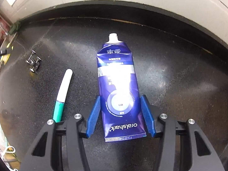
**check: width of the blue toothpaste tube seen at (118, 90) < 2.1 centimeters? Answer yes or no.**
no

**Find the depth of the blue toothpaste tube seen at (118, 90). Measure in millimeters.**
about 110 millimeters

